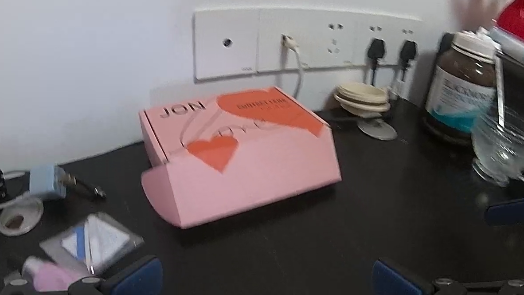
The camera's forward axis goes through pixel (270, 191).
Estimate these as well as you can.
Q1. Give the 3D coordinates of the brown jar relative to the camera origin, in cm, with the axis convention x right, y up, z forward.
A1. (27.8, 13.6, 38.8)

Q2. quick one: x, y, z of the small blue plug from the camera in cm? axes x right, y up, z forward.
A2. (-21.7, 0.0, 27.6)

